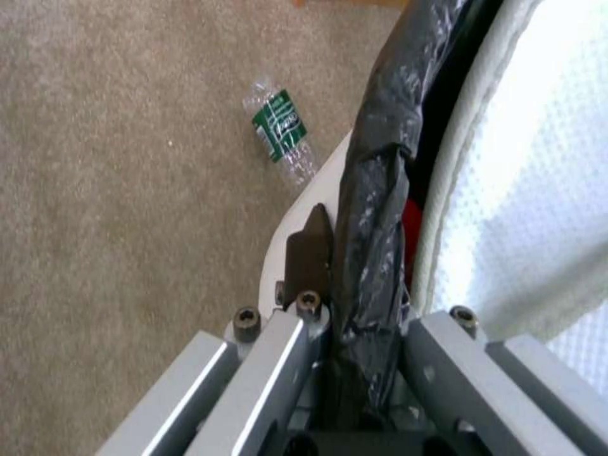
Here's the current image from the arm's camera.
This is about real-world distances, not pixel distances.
The distance separating pixel (x=4, y=250) and pixel (x=253, y=257) is roughly 9.9 in.
As far as I can tell, pixel (x=39, y=405) is 11.5 in from the camera.
From the camera's viewpoint, the farther of pixel (x=232, y=306) and pixel (x=510, y=386) is pixel (x=232, y=306).
The distance between the lens and pixel (x=69, y=142) is 13.2 in.
